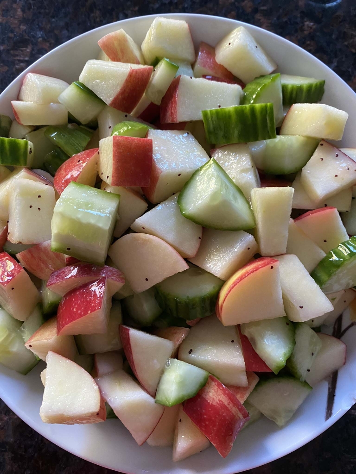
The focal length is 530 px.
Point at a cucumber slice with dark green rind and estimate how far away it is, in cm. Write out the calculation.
Pixel: (215, 200)
Edge pixels: (189, 180), (252, 227)
Span in pixels = √((252 − 189)² + (227 − 180)²) = 79 px
Real span ≈ 3.5 cm
Distance = focal length × real span / span in pixels = 530 × 3.5 / 79 = 23.5 cm
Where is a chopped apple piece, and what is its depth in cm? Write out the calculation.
Pixel: (145, 260)
Edge pixels: (109, 251), (186, 269)
Span in pixels = √((186 − 109)² + (269 − 251)²) = 79 px
Real span ≈ 3.6 cm
Distance = focal length × real span / span in pixels = 530 × 3.6 / 79 = 24.2 cm
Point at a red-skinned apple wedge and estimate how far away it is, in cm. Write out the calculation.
Pixel: (217, 414)
Edge pixels: (205, 386), (231, 449)
Span in pixels = √((231 − 205)² + (449 − 386)²) = 68 px
Real span ≈ 3.0 cm
Distance = focal length × real span / span in pixels = 530 × 3.0 / 68 = 23.4 cm
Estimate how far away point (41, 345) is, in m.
0.238
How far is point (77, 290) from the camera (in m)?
0.236
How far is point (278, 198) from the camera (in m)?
0.234
